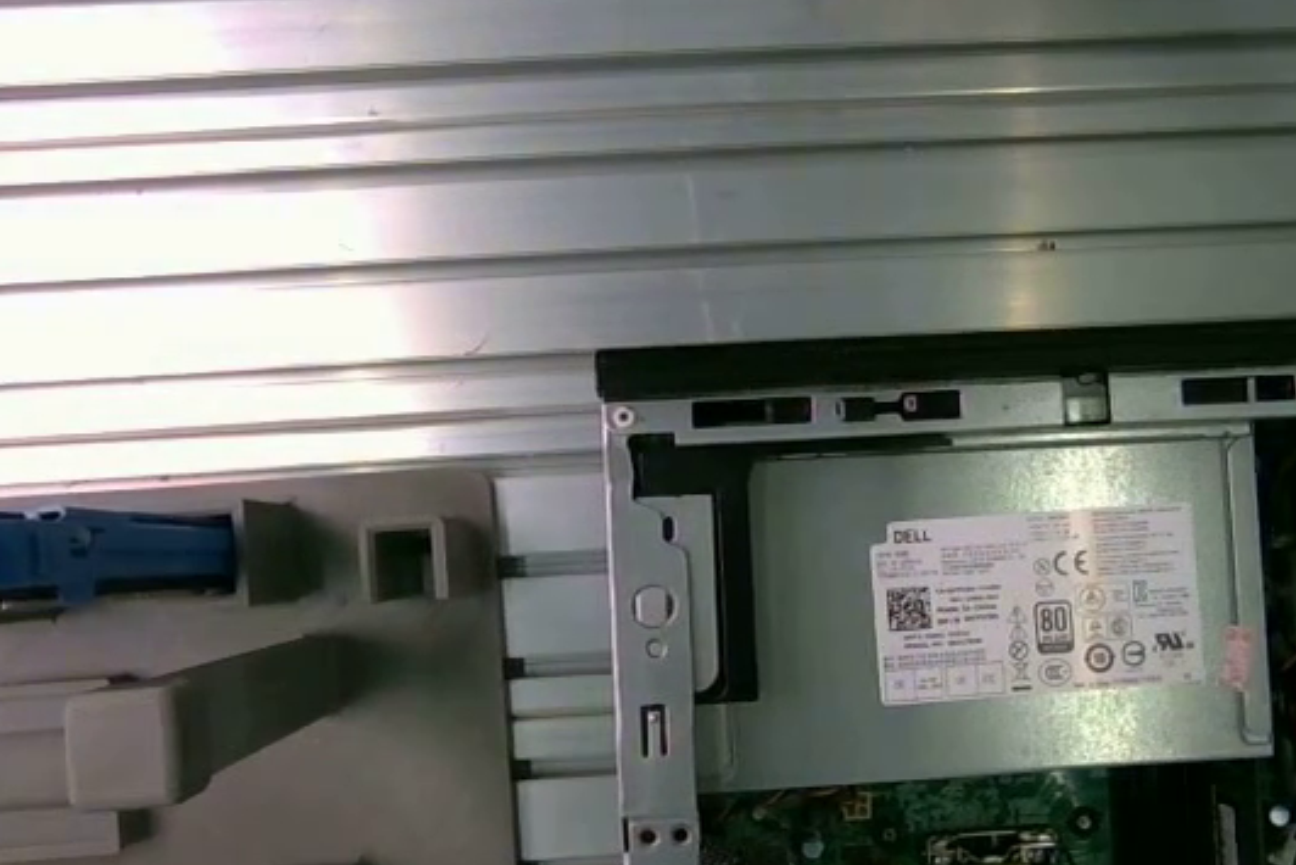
Q1. What would you say the width of the white sticker at <1034, 603> is, in inches?
A1. 1.6 inches.

Q2. How long do you think the white sticker at <1034, 603> is, in inches?
A2. 3.0 inches.

